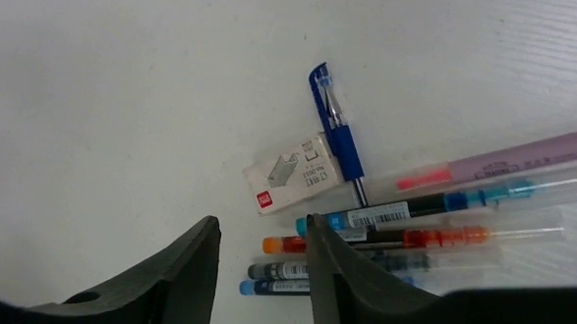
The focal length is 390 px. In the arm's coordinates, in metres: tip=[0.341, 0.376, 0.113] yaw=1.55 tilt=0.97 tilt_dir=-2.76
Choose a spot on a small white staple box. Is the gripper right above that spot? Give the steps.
Small white staple box: at (304, 172)
Going straight down, the gripper lands at: (335, 205)
Error right in the picture ≈ -0.011 m
Error up in the picture ≈ 0.019 m
Picture right, in the arm's axes = (cos(yaw), sin(yaw)) = (cos(1.55), sin(1.55)) = (0.021, 1.000)
Picture up, in the arm's axes = (-sin(yaw), cos(yaw)) = (-1.000, 0.021)
Move = error right * picture right + error up * picture up = -0.011 * (0.021, 1.000) + 0.019 * (-1.000, 0.021) = (-0.019, -0.011) m
New position = tip + move = (0.341, 0.376) + (-0.019, -0.011) = (0.322, 0.365) m
Length of the move = sqrt((-0.019)^2 + (-0.011)^2) = 0.022 m
Lined up (within 0.02 m)? 0.022 >= 0.02, so no
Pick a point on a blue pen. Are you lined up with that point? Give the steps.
Blue pen: at (329, 111)
Going straight down, the gripper lands at: (335, 205)
Error right in the picture ≈ 0.001 m
Error up in the picture ≈ 0.051 m
Picture right, in the arm's axes = (cos(yaw), sin(yaw)) = (cos(1.55), sin(1.55)) = (0.021, 1.000)
Picture up, in the arm's axes = (-sin(yaw), cos(yaw)) = (-1.000, 0.021)
Move = error right * picture right + error up * picture up = 0.001 * (0.021, 1.000) + 0.051 * (-1.000, 0.021) = (-0.051, 0.002) m
New position = tip + move = (0.341, 0.376) + (-0.051, 0.002) = (0.290, 0.378) m
Length of the move = sqrt((-0.051)^2 + 0.002^2) = 0.051 m
Lined up (within 0.02 m)? 0.051 >= 0.02, so no
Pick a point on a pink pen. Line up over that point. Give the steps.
Pink pen: at (567, 147)
Going straight down, the gripper lands at: (335, 205)
Error right in the picture ≈ 0.105 m
Error up in the picture ≈ 0.028 m
Picture right, in the arm's axes = (cos(yaw), sin(yaw)) = (cos(1.55), sin(1.55)) = (0.021, 1.000)
Picture up, in the arm's axes = (-sin(yaw), cos(yaw)) = (-1.000, 0.021)
Move = error right * picture right + error up * picture up = 0.105 * (0.021, 1.000) + 0.028 * (-1.000, 0.021) = (-0.026, 0.106) m
New position = tip + move = (0.341, 0.376) + (-0.026, 0.106) = (0.315, 0.482) m
Length of the move = sqrt((-0.026)^2 + 0.106^2) = 0.109 m
Lined up already (within 0.02 m)? 0.109 >= 0.02, so no
